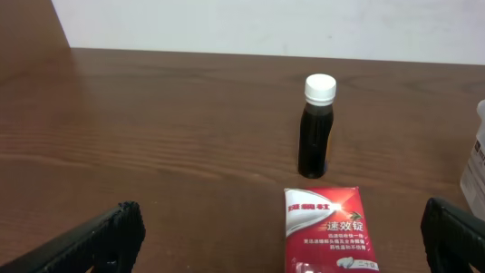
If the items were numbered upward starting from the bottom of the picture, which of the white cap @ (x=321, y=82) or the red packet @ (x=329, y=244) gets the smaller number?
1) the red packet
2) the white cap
1) the red packet
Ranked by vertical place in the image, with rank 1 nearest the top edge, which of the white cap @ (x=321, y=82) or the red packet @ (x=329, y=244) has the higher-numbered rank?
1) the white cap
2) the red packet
2) the red packet
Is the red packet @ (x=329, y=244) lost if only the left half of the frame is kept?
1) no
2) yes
2) yes
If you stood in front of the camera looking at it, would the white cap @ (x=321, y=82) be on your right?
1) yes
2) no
2) no
